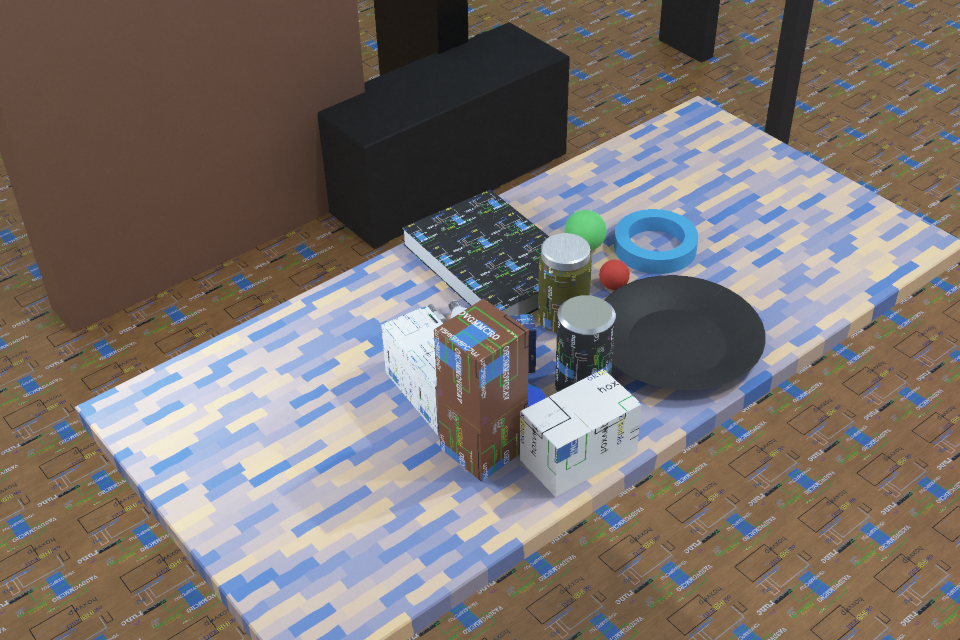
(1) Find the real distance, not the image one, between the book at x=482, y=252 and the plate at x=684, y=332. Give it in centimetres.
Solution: I'd say 29 centimetres.
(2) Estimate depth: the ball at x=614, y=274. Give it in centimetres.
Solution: It's 159 centimetres away.
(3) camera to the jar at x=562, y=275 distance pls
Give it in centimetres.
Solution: The jar at x=562, y=275 sits about 149 centimetres away.
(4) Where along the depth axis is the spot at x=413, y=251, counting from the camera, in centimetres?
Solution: 168 centimetres or so.
